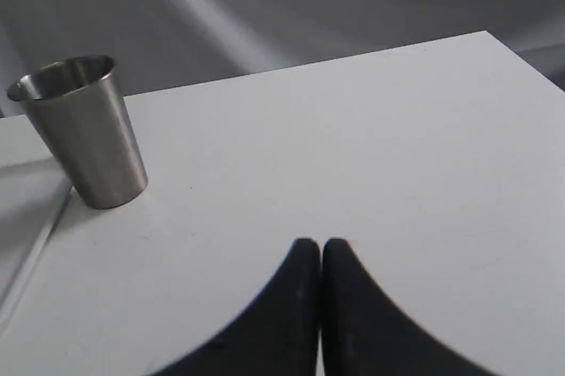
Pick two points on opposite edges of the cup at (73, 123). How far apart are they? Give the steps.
Physical size ≈ 14.5 cm
Edges: (56, 61), (97, 208)
Size in the image = √((97 − 56)² + (208 − 61)²) = 153 px
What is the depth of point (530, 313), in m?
0.304
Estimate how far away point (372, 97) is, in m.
0.589
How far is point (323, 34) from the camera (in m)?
1.271
